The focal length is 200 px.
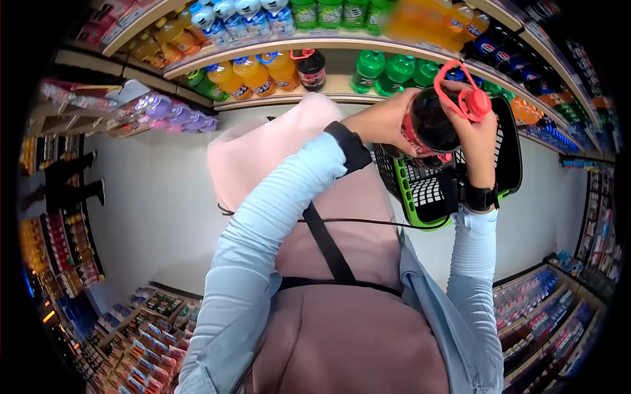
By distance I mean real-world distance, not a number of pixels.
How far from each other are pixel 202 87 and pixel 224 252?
79.2 cm

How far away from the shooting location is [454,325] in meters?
0.172

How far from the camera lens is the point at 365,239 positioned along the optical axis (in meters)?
0.394

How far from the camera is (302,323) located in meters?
0.191

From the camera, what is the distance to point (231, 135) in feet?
1.677

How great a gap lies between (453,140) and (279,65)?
2.081 ft

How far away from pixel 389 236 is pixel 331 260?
0.142 m

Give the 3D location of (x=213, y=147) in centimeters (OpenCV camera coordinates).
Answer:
(-30.4, -14.7, 48.8)

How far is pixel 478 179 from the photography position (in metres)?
0.201

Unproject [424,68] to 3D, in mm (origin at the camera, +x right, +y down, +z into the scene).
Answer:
(367, -474, 541)

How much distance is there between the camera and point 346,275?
0.324 m

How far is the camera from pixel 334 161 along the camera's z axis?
259mm

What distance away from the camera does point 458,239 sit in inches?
11.19

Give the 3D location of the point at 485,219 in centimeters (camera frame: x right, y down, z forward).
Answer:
(23.4, 2.7, 21.9)

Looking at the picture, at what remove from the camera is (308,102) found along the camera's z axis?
0.474 metres

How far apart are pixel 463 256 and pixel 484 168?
16.0cm
